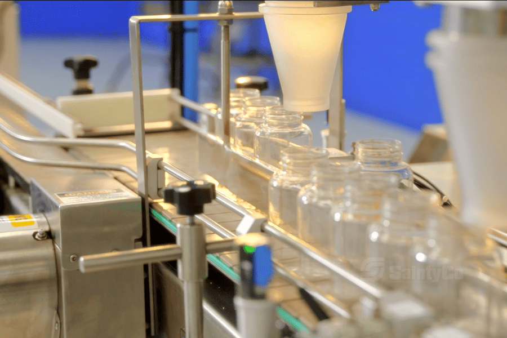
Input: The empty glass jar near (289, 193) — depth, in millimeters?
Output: 907
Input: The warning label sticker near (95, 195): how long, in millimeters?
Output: 92
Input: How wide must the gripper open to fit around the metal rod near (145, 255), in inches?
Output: 0.5
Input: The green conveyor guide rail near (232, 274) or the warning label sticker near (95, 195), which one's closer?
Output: green conveyor guide rail
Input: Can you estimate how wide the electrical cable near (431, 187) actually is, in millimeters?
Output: 7
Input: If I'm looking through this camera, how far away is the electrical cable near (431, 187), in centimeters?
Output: 115.5
